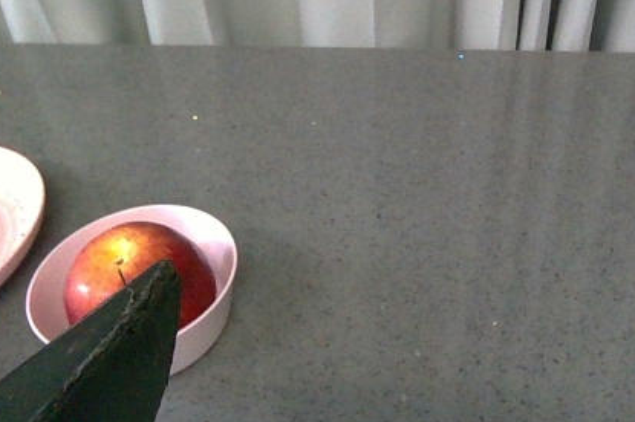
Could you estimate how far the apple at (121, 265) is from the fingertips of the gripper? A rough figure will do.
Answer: Approximately 266 millimeters.
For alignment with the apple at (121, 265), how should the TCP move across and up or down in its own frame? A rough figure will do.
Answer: 145 millimeters to the left, then 147 millimeters down.
